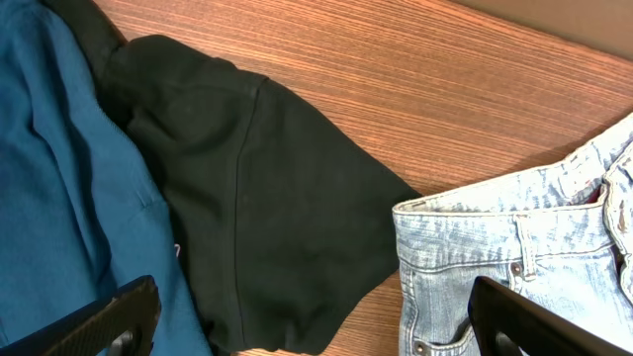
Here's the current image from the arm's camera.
Input: Suppose the blue shirt at [86, 238] gets bumped rightward in the photo. Does that move it toward the centre?
Output: yes
Input: Suppose the blue shirt at [86, 238] gets bumped rightward in the photo. Does that move it toward the centre?
Output: yes
